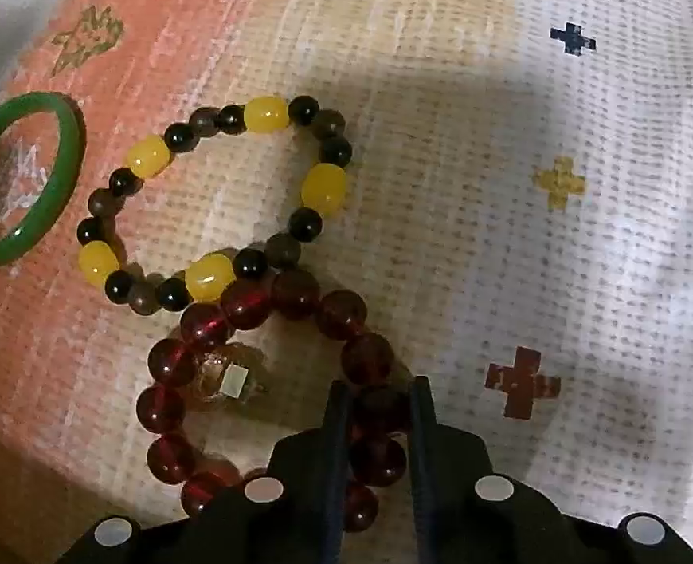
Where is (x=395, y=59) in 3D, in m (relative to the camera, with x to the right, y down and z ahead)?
(0.015, -0.072, 0.147)

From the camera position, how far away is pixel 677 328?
0.112 m

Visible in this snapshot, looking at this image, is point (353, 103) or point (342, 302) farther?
point (353, 103)

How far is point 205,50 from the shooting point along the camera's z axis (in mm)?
158

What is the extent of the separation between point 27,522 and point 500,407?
5.91 inches

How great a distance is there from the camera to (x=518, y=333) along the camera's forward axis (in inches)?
4.72

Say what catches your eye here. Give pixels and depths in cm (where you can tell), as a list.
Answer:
- red bead bracelet (200, 325)
- small golden charm (224, 376): 12.1 cm
- green bangle (72, 156)

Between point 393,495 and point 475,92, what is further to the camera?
point 475,92

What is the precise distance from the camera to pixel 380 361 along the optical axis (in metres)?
0.118

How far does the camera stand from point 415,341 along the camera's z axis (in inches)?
4.83

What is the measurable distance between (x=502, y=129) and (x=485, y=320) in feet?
0.189

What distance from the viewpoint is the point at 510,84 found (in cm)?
13.9

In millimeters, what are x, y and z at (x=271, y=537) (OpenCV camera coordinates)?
(-13, 41, 71)

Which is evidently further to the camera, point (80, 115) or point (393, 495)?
point (80, 115)

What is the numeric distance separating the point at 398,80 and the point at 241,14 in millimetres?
69

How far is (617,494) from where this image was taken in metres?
0.101

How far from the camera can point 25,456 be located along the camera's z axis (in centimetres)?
12.5

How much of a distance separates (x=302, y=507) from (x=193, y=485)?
0.050 m
